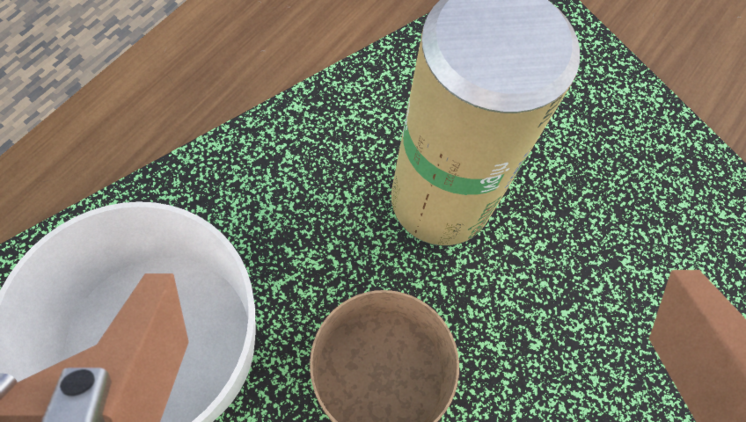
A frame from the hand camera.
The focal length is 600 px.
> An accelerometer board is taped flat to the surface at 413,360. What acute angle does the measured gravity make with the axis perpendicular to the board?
about 0 degrees
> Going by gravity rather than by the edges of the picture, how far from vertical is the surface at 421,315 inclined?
about 1 degree
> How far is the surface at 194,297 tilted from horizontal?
about 0 degrees
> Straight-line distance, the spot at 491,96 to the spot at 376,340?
about 5.6 inches
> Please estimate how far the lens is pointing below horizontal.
about 67 degrees
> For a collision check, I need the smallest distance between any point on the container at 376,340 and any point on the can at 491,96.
about 1.5 inches
